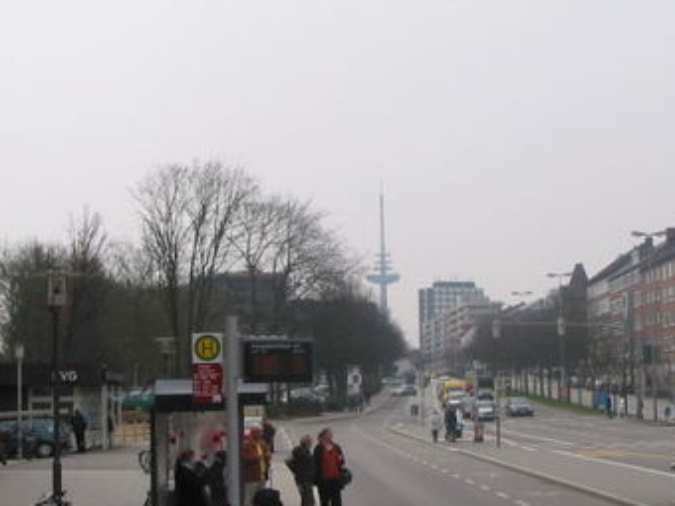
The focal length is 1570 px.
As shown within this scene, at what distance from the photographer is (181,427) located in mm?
22010

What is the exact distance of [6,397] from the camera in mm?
64941

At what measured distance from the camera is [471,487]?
3975 centimetres

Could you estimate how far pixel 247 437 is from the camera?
26621 mm

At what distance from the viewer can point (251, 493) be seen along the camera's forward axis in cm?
2788

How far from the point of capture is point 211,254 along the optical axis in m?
80.3

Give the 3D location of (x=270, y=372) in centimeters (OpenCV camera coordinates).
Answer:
(-86, 155, 2048)

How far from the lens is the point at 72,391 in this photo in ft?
194

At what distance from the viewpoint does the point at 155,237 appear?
79.1 meters

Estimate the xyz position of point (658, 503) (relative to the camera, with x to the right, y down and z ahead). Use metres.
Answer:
(6.65, 5.19, 32.22)

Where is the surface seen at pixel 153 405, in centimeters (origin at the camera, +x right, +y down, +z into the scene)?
(-241, 201, 2088)

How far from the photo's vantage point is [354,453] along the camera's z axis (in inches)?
2375
